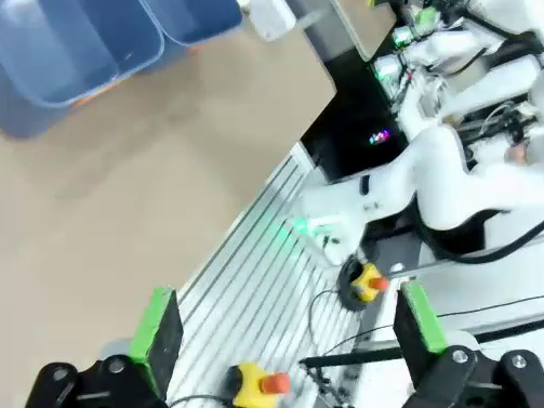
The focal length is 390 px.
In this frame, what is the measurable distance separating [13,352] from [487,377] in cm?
36.7

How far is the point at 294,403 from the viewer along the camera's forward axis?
76.2 cm

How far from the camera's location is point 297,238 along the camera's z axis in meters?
0.940

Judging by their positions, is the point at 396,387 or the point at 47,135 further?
the point at 396,387

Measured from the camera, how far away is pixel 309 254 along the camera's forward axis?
95.6 centimetres

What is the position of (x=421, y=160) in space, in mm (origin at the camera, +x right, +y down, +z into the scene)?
(316, -91, 788)

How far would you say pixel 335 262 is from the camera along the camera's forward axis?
0.992 meters

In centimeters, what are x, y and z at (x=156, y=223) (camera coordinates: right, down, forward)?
(-14.0, 2.4, 46.1)

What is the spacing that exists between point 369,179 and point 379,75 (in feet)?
3.723

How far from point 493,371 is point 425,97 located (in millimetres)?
2467

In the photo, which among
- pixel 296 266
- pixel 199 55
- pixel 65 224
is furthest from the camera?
pixel 296 266

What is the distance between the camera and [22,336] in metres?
0.299

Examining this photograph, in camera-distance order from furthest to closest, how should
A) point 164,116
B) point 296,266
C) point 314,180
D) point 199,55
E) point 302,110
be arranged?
point 314,180 → point 296,266 → point 302,110 → point 199,55 → point 164,116

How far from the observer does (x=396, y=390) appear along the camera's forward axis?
3.530ft

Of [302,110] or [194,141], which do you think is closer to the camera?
[194,141]

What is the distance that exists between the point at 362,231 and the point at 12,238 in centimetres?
81.6

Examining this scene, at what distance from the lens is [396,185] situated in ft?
2.747

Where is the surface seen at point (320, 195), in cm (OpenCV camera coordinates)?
(11.9, -2.1, 95.5)

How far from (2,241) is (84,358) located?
0.139m

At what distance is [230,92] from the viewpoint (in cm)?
64.2

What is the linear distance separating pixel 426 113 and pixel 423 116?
0.081 meters

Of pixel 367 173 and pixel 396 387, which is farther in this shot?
pixel 396 387

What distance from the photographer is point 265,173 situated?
65.9cm
